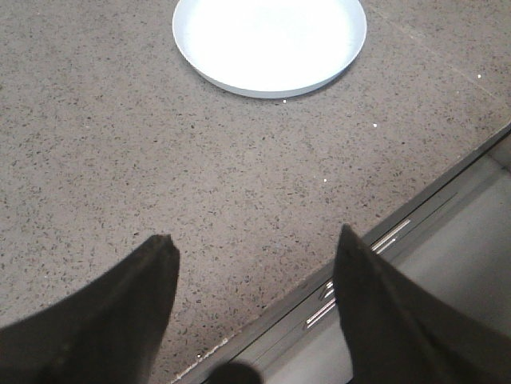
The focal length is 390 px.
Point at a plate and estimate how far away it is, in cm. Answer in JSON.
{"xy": [258, 48], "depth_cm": 37.9}
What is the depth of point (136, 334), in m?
0.090
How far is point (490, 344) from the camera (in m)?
0.067
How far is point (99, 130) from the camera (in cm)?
33.3
